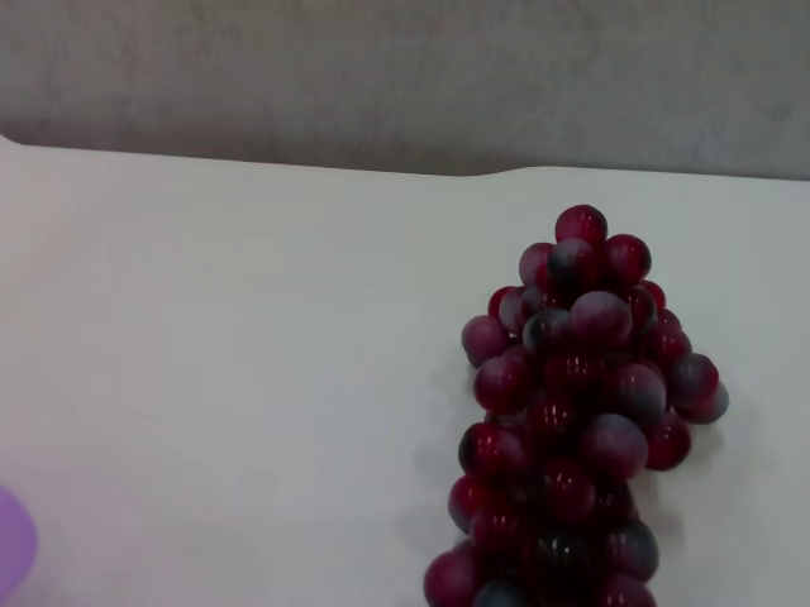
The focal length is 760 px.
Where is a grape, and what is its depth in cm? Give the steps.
Location: (611, 443)
Edges: (584, 432), (645, 459)
Apparent span = √((645 − 584)² + (459 − 432)²) = 67 px
Actual span ≈ 1.7 cm
Depth = focal length × actual span ÷ apparent span = 760 × 1.7 ÷ 67 = 19.3 cm
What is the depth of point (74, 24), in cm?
52.1
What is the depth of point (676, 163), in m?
0.477
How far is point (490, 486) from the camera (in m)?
0.220
